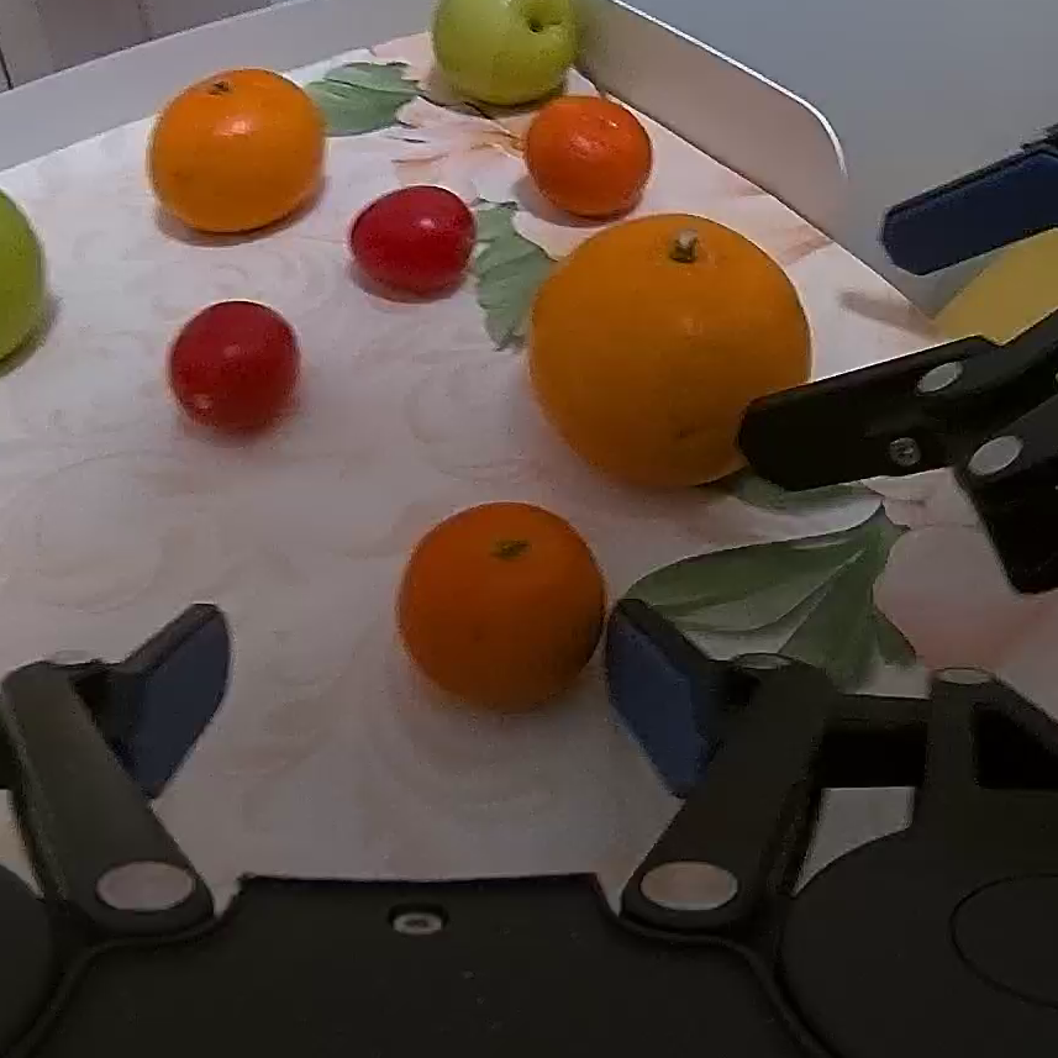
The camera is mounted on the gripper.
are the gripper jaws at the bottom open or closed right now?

They're open, with a wide gap between them.

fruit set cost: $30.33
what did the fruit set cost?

$30.33

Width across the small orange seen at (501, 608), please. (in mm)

35 millimeters

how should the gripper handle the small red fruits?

Gently, with light grip force.

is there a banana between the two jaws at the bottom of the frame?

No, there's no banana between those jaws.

